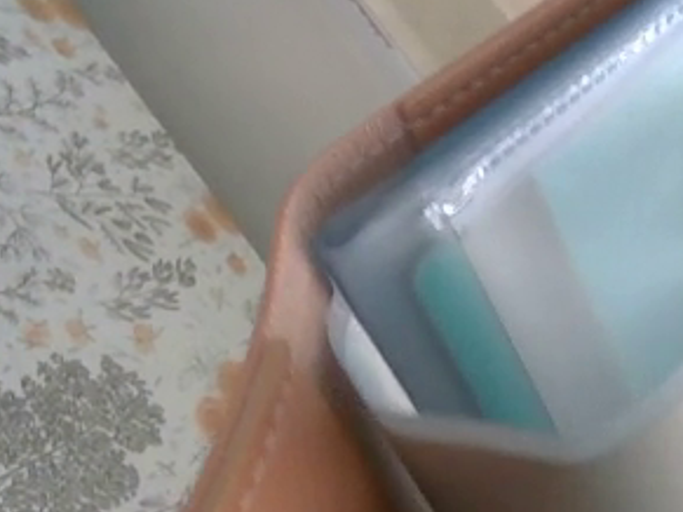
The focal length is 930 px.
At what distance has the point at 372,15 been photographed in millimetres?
762

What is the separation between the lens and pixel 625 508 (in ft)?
0.28

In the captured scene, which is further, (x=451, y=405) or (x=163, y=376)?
(x=163, y=376)

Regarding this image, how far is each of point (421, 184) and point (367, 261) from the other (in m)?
0.01

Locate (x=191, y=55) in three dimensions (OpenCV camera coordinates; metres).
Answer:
(-0.126, -0.171, 0.815)

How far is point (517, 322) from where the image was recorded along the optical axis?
0.10 m

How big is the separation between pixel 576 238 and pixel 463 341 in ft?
0.06

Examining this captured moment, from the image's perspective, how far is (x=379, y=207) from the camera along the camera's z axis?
9.8cm

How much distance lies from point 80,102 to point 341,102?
0.21m

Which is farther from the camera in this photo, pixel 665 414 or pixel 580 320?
pixel 580 320

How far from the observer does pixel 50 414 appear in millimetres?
472

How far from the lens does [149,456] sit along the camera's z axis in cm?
50.2

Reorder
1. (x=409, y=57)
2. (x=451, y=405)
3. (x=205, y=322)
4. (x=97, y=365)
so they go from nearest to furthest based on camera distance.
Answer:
(x=451, y=405) → (x=97, y=365) → (x=205, y=322) → (x=409, y=57)

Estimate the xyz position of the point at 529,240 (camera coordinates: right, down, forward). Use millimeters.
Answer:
(21, -2, 104)

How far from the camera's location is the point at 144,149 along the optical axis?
0.69 metres

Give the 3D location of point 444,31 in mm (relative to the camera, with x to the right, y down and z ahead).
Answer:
(84, -180, 743)

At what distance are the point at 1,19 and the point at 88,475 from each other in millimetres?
349

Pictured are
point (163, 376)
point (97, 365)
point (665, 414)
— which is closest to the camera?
point (665, 414)

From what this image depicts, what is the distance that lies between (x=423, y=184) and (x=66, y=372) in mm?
432

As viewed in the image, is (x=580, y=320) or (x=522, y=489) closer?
(x=522, y=489)

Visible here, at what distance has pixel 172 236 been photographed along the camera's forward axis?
2.130ft

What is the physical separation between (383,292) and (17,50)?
0.61 meters

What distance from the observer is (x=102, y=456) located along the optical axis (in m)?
0.48
